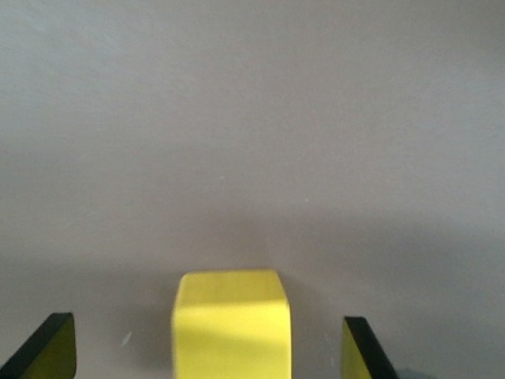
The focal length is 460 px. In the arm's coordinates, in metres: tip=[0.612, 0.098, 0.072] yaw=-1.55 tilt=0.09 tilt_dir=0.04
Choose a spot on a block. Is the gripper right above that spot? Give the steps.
Block: pixel (230, 343)
Spot straight below the gripper: (217, 297)
Offset right in the image ≈ 0.006 m
Offset up in the image ≈ -0.017 m
Image right, in the arm's axes = (cos(yaw), sin(yaw)) = (cos(-1.55), sin(-1.55)) = (0.021, -1.000)
Image up, in the arm's axes = (-sin(yaw), cos(yaw)) = (1.000, 0.021)
Move = offset right × image right + offset up × image up = 0.006 × (0.021, -1.000) + (-0.017) × (1.000, 0.021) = (-0.017, -0.006) m
Target = tip + move = (0.612, 0.098) + (-0.017, -0.006) = (0.595, 0.092) m
Length of the move = √((-0.017)² + (-0.006)²) = 0.018 m
Lined up (within 0.02 m)? 0.018 < 0.02, so yes
